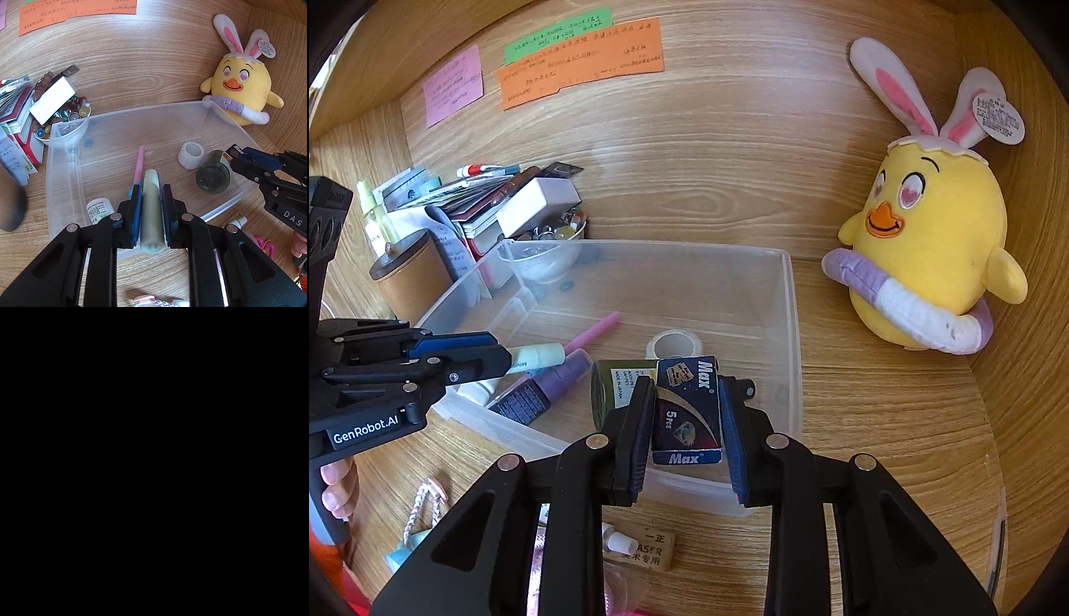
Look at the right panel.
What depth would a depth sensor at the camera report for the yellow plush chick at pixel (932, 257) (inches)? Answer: About 5 inches.
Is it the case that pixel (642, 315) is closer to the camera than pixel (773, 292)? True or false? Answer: False.
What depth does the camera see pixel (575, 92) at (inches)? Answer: About 9 inches.
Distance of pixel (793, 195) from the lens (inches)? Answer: About 11 inches.
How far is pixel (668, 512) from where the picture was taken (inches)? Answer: About 5 inches.
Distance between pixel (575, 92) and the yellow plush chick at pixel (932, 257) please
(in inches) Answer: About 14 inches.
